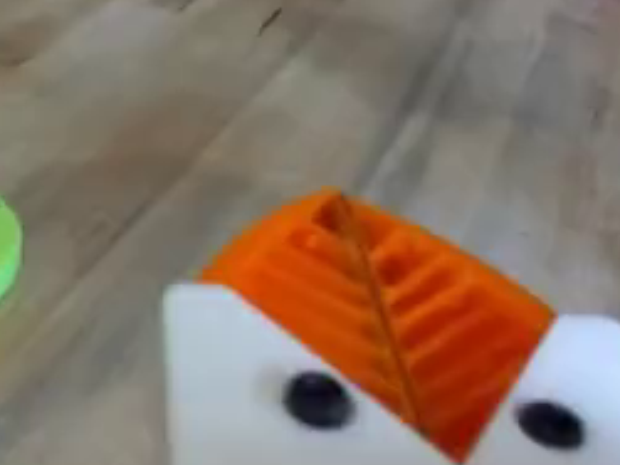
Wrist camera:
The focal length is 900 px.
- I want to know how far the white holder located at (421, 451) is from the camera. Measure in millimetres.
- ~109 millimeters
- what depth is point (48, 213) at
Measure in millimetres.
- ~438 millimeters
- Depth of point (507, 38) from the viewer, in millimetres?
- ~716 millimeters
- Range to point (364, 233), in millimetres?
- ~159 millimeters
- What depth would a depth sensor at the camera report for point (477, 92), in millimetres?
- ~635 millimeters
